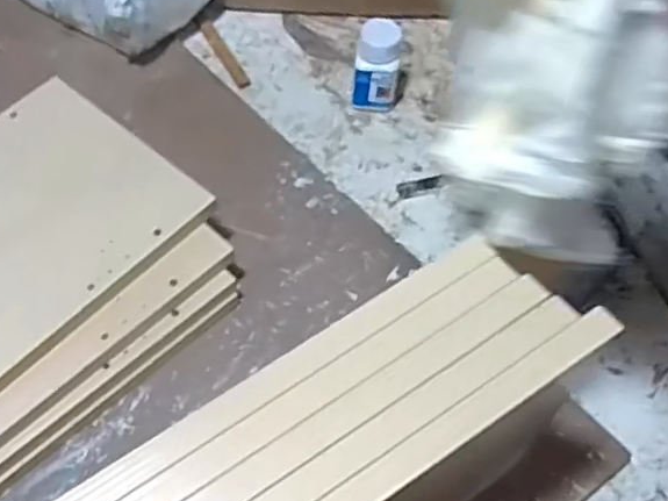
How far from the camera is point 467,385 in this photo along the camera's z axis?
1.027 feet

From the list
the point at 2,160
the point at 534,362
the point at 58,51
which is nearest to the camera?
the point at 534,362

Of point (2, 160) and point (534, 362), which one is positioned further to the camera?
point (2, 160)

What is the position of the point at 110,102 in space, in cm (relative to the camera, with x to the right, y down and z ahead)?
(-21.7, -14.1, 68.9)

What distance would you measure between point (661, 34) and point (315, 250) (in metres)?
0.346

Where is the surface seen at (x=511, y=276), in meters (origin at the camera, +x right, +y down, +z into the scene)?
(0.081, 0.013, 0.349)

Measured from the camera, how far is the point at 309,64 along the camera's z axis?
29.70 inches

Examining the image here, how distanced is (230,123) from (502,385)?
44.5 centimetres

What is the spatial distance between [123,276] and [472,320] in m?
0.277

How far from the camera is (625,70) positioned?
11.79 inches

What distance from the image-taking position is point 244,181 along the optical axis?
25.33 inches

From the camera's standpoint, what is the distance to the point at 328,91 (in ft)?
2.398

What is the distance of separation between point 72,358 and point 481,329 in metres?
0.291

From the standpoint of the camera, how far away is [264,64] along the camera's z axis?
2.462ft

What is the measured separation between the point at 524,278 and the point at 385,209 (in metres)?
0.307

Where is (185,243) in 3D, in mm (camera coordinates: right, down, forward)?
(-113, -5, 531)

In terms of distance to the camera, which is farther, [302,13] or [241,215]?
[302,13]

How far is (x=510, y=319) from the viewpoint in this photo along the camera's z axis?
0.335m

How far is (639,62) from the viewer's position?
298 mm

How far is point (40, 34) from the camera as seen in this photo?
746 mm

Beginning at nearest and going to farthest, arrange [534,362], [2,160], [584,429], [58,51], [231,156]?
1. [534,362]
2. [584,429]
3. [2,160]
4. [231,156]
5. [58,51]

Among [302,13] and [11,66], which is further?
[302,13]

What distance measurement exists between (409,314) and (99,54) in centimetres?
54.1
